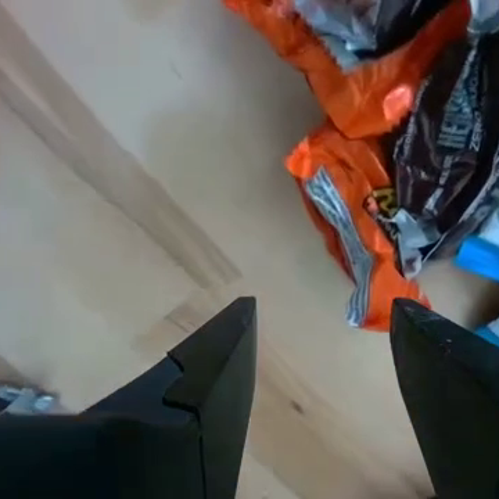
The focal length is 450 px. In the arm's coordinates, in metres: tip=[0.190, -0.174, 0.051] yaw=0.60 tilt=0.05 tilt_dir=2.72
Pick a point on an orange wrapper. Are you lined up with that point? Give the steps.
Orange wrapper: pixel (345, 228)
Where the gripper would land: (326, 248)
Gap right in the image ≈ 0.005 m
Gap up in the image ≈ 0.013 m
Image right, in the arm's axes = (cos(yaw), sin(yaw)) = (cos(0.60), sin(0.60)) = (0.825, 0.565)
Image up, in the arm's axes = (-sin(yaw), cos(yaw)) = (-0.565, 0.825)
Move = gap right * image right + gap up * image up = 0.005 * (0.825, 0.565) + 0.013 * (-0.565, 0.825) = (-0.003, 0.014) m
Target = tip + move = (0.190, -0.174) + (-0.003, 0.014) = (0.187, -0.160) m
Length of the move = sqrt((-0.003)^2 + 0.014^2) = 0.014 m
Lined up (within 0.02 m)? 0.014 < 0.02, so yes
